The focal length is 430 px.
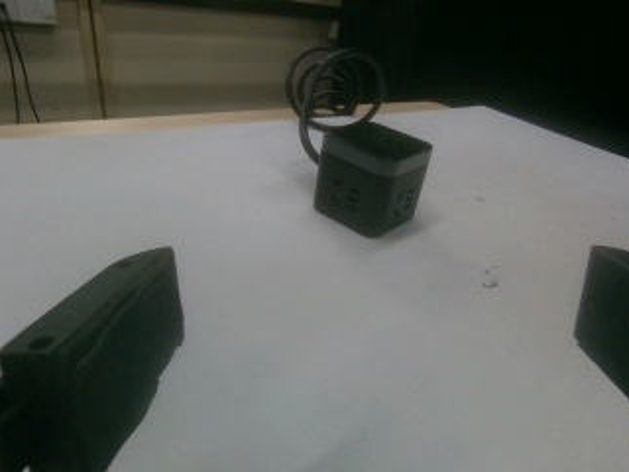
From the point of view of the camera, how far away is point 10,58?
119.0cm

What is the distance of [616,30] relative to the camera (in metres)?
0.725

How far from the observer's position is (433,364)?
197 millimetres

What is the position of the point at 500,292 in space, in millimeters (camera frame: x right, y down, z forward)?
(112, 34, 252)

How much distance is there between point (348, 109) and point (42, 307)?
0.414 meters

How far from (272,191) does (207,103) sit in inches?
54.93

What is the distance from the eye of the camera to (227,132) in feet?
1.358

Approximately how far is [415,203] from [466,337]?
119 millimetres

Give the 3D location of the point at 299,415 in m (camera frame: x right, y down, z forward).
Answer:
(-0.006, 0.070, 0.166)

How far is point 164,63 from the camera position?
1443mm

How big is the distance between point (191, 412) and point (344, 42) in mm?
1667

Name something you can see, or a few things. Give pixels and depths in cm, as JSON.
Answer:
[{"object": "cube", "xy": [372, 179], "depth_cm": 26.5}]

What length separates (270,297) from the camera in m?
0.222

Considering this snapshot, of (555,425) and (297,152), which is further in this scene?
(297,152)

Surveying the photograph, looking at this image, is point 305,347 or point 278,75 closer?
point 305,347

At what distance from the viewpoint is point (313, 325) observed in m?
0.209

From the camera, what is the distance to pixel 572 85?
801 millimetres

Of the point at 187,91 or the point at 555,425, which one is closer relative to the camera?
the point at 555,425
